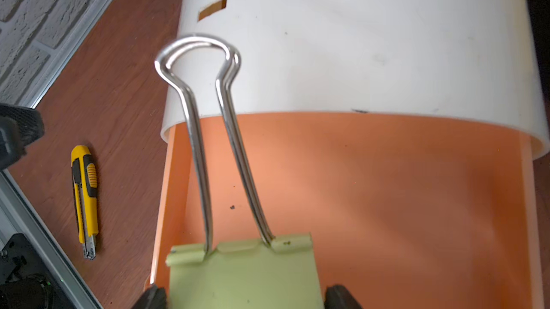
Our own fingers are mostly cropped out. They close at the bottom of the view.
Prompt: How far is the pale yellow binder clip at (243, 306) from me, looking through this camera? Answer in a sentence.
Response: In this image, the depth of the pale yellow binder clip at (243, 306) is roughly 8.5 cm.

